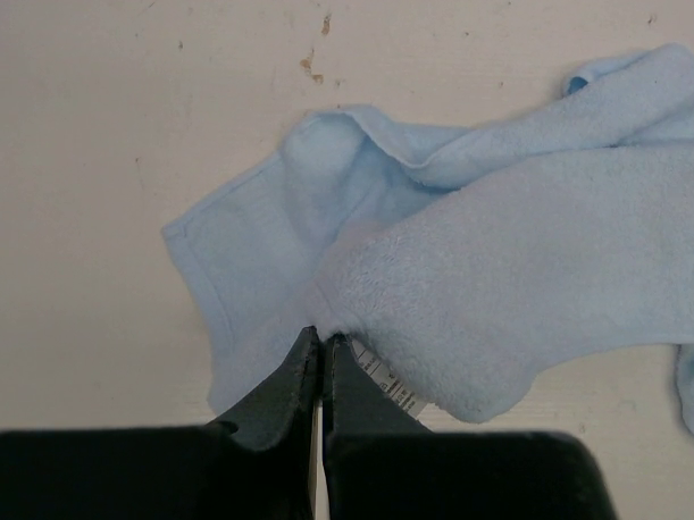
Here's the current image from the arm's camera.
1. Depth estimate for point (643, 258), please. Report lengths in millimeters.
285 mm
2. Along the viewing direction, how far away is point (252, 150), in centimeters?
31.7 cm
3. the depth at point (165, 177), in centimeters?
31.5 cm
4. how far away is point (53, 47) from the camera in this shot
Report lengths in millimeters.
320 mm
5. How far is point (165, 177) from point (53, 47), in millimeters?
127 mm
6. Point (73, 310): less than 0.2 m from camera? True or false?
false
